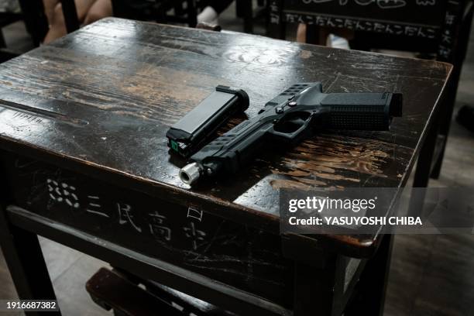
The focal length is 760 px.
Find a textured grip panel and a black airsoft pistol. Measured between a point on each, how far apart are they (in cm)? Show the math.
Textured grip panel: pixel (358, 111), depth ~ 68.7 cm
Black airsoft pistol: pixel (292, 125), depth ~ 71.4 cm
Offset in the image plane ~ 5.9 cm
Depth offset = 71.4 - 68.7 = 2.7 cm
Straight-line distance = sqrt(offset in the image plane**2 + depth offset**2) = sqrt(5.9**2 + 2.7**2) = 6.5 cm
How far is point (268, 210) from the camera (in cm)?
63.1
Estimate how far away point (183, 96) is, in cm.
81.8
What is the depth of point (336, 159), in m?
0.683
